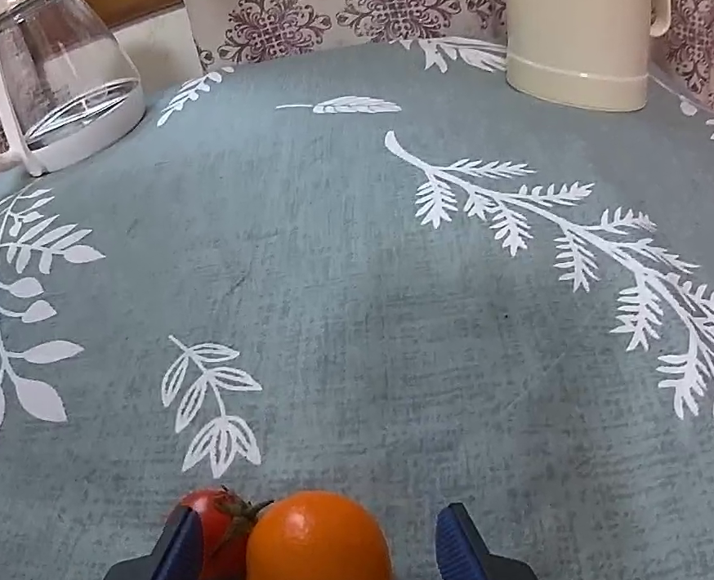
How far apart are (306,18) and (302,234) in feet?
1.477

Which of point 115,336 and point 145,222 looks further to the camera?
point 145,222

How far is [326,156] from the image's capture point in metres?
0.308

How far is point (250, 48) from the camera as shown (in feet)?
1.845

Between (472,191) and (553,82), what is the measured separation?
17.7 cm

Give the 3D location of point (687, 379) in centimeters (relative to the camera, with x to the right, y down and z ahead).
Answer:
(11.9, 2.6, 15.0)

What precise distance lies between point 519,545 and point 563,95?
343mm

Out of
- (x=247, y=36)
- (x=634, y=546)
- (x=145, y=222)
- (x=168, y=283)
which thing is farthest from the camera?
(x=247, y=36)

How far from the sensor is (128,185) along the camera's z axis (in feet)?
1.112

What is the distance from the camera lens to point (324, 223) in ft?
0.823

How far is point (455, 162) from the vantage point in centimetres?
27.9

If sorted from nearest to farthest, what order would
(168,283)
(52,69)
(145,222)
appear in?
(168,283), (145,222), (52,69)

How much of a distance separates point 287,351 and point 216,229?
0.109 m

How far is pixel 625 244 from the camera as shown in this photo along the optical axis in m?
0.209

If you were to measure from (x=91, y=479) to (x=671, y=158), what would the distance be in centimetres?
35.8

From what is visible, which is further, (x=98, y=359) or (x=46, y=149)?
(x=46, y=149)

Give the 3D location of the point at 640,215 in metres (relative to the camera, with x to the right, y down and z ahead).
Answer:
(0.144, -0.044, 0.226)

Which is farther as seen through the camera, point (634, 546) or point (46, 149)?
point (46, 149)

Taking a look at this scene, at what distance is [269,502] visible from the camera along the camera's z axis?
0.447ft

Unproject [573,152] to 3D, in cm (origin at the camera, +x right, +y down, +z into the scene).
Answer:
(13.2, -8.9, 28.3)

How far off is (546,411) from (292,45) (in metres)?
0.575

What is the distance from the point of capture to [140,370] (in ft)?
0.629

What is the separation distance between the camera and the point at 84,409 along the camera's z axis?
0.179 metres
